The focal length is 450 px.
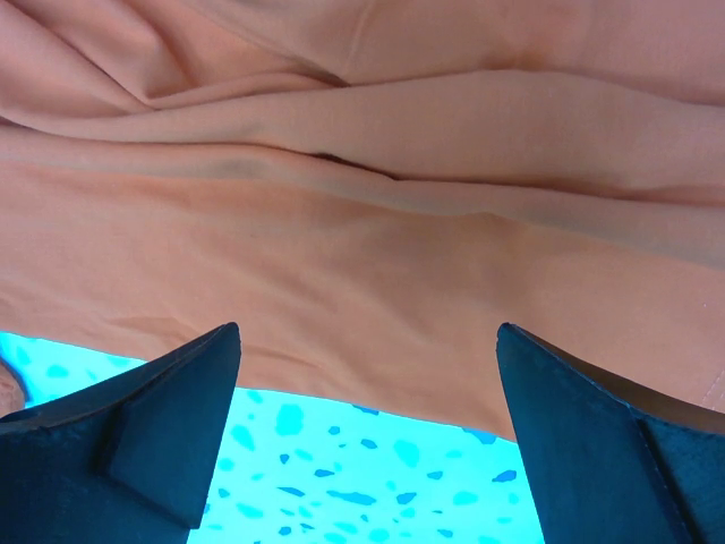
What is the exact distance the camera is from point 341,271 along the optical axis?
19.3 cm

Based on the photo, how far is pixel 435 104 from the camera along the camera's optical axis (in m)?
0.153

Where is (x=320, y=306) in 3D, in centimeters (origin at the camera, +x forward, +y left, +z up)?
(20.4, 2.4, -1.3)

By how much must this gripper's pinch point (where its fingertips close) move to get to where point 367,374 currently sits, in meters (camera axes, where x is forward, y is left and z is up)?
(0.071, 0.001, -0.029)

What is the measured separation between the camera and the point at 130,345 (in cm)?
23.6

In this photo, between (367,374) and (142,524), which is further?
(367,374)

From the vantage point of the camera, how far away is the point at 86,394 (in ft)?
0.281

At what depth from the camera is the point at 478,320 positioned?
0.194 meters

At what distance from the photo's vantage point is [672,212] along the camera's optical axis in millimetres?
158

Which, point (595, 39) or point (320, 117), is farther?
point (320, 117)

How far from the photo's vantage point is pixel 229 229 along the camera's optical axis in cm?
19.1

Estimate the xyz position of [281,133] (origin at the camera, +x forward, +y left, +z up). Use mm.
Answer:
(167, 34, 55)

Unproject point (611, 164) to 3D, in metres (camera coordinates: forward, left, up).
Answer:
(0.154, -0.083, 0.040)

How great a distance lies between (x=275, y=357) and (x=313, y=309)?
38mm

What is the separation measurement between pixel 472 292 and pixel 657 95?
9.4 cm

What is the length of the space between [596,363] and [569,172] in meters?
0.090

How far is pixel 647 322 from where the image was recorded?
0.182m

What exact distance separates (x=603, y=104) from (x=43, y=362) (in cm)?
30.8

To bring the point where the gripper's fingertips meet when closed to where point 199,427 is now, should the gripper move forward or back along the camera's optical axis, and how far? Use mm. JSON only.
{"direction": "back", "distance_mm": 35}

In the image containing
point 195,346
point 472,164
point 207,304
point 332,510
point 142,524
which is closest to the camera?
point 142,524

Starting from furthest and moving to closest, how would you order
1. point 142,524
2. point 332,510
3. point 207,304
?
1. point 332,510
2. point 207,304
3. point 142,524

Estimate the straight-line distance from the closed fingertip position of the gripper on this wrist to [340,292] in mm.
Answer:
52

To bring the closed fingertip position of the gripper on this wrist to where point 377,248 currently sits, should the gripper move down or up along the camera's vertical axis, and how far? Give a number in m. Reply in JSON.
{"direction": "up", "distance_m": 0.030}

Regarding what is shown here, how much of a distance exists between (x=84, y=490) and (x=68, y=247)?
18.0 centimetres

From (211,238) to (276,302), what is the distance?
4.1 centimetres

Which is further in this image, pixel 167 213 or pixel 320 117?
pixel 167 213

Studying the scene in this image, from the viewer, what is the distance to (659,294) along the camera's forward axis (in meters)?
0.175
